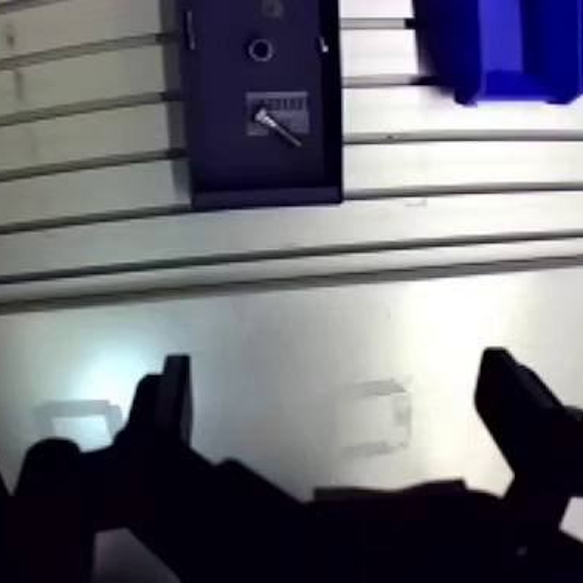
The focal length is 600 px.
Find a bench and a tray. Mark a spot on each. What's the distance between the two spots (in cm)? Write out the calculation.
Bench: at (354, 296), depth ≈ 53.8 cm
Tray: at (228, 169), depth ≈ 49.2 cm
Offset in the image plane ≈ 15.6 cm
Depth offset = 53.8 - 49.2 = 4.6 cm
Distance = √(offset in the image plane² + depth offset²) = √(15.6² + 4.6²) = 16.3 cm
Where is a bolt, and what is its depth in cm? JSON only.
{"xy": [276, 126], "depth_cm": 46.8}
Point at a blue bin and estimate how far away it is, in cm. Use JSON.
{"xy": [510, 64], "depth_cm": 45.1}
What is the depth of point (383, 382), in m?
0.58
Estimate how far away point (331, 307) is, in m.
0.54
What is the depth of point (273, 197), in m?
0.48
